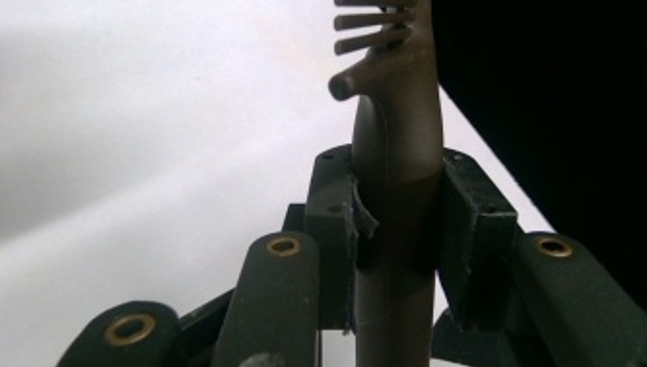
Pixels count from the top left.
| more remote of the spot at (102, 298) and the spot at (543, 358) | The spot at (102, 298). |
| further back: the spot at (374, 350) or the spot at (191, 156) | The spot at (191, 156). |
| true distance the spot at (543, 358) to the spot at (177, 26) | 0.252 meters. |
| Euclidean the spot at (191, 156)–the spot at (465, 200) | 0.168 meters. |
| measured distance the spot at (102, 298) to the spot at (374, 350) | 0.128 meters. |
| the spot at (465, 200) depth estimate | 0.080 meters. |
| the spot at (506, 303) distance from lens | 0.078 meters. |
